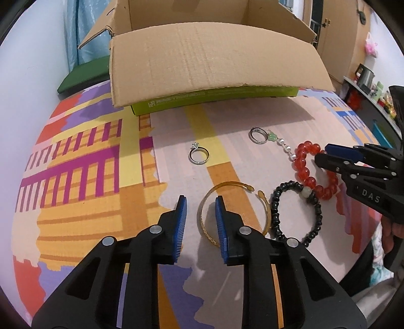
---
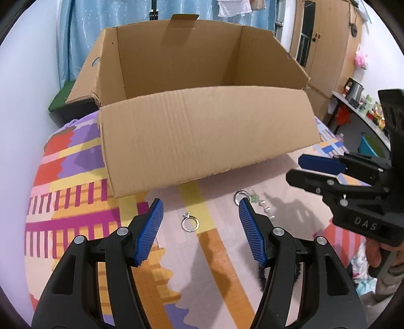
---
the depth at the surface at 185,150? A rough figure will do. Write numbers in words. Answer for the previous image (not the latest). one hundred sixty-five millimetres
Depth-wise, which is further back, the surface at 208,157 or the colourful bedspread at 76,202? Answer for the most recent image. the colourful bedspread at 76,202
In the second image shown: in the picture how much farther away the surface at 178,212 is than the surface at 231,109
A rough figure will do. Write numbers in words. thirty-one millimetres
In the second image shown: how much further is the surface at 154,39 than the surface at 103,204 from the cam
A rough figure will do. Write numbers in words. sixty-two millimetres
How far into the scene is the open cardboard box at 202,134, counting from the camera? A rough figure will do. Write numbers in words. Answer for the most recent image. one hundred fifty millimetres
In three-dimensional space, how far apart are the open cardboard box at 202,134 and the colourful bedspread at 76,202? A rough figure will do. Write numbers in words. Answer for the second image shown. two hundred fifteen millimetres
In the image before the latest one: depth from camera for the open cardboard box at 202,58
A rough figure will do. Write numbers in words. one hundred twenty millimetres
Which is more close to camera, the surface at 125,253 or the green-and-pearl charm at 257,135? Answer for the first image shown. the surface at 125,253
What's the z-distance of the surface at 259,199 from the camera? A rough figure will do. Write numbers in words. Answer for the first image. one hundred thirty-three millimetres
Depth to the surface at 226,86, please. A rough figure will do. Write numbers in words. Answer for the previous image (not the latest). one hundred twenty-five millimetres
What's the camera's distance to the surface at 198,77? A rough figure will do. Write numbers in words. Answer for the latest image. three hundred sixty millimetres
